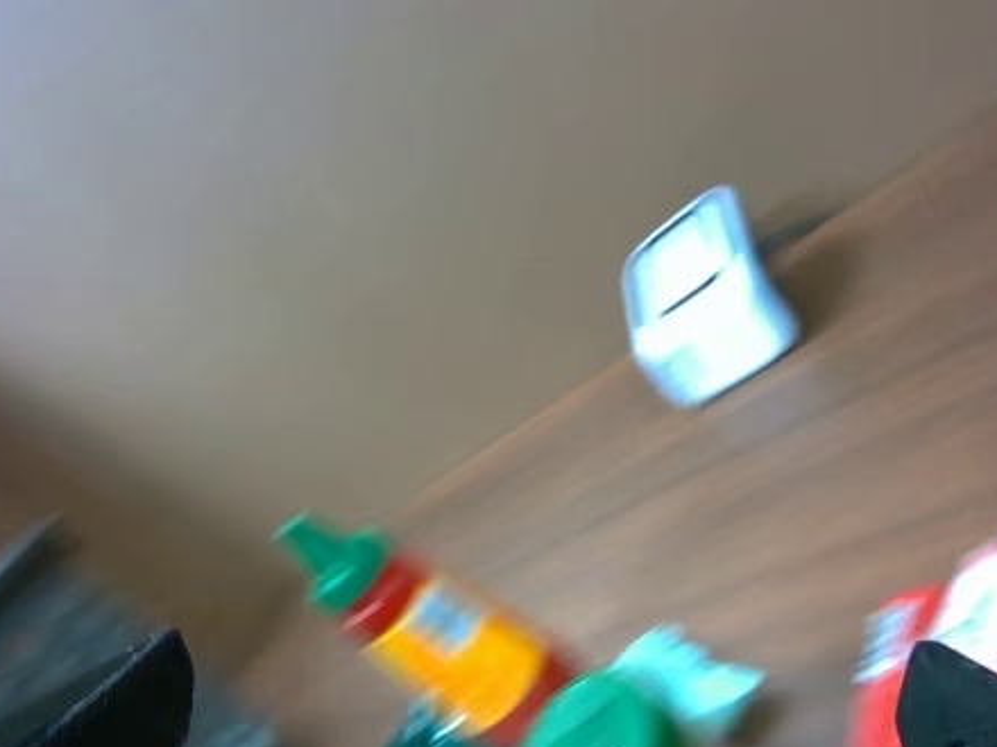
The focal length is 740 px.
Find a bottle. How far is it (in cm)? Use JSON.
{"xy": [465, 655], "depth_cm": 34.9}
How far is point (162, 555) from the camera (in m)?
1.038
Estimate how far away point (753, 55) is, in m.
0.517
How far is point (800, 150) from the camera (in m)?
0.549
